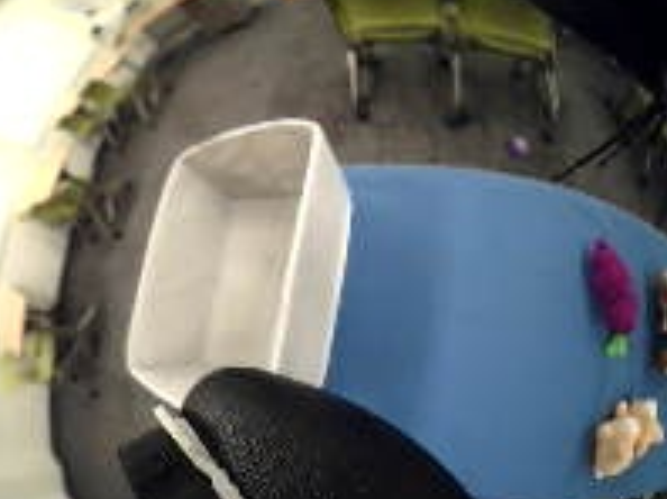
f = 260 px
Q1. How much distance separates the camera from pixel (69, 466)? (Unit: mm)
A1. Around 886 millimeters.

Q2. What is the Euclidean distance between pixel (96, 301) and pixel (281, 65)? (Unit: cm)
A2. Estimated: 222.4 centimeters.

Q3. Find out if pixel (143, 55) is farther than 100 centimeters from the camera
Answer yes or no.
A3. yes

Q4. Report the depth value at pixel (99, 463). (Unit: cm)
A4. It's about 91.5 centimeters away.

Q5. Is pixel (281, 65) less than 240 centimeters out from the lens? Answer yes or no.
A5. yes

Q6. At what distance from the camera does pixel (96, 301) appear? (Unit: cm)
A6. Its depth is about 132.8 centimeters.

